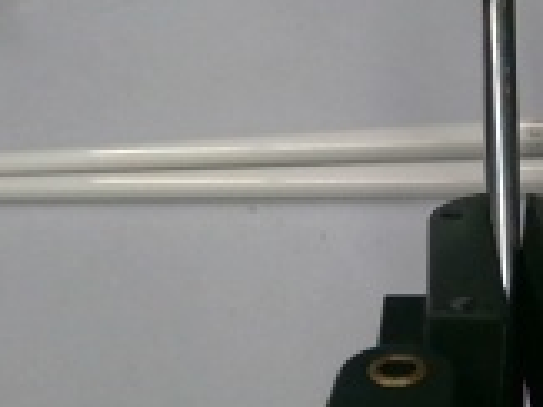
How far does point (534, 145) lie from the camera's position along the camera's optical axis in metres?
0.154

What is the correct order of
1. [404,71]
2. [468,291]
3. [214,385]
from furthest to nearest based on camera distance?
[404,71]
[214,385]
[468,291]

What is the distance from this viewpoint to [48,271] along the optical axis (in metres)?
0.176

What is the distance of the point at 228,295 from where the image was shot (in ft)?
0.526

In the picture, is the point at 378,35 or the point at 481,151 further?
the point at 378,35

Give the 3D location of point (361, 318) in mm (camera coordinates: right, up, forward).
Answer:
(19, -24, 148)

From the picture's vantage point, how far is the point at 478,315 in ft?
0.236

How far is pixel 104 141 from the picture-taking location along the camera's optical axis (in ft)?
0.629

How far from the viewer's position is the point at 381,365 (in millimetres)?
70

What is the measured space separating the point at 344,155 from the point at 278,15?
0.168 ft

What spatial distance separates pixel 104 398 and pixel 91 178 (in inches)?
2.13

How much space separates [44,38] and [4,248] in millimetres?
65

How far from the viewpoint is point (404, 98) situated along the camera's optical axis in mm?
173

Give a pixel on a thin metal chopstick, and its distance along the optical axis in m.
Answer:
[494,1], 0.101 m

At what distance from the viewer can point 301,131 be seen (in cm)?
17.6

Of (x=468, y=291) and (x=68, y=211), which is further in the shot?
(x=68, y=211)

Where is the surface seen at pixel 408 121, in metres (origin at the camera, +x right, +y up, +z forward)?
(0.032, 0.019, 0.170)

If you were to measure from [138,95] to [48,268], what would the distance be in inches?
1.95
